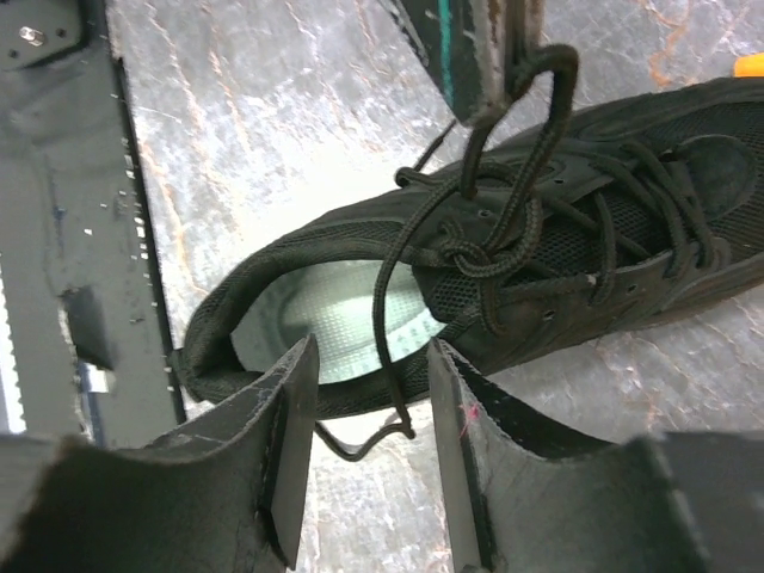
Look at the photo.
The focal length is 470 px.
Operator: how far in front of the tool tip is the shoe at 622,229, along the approach
Robot: ~31 mm
Operator: The shoe at 622,229 sits on which side of the fingers, left or right?
Robot: right
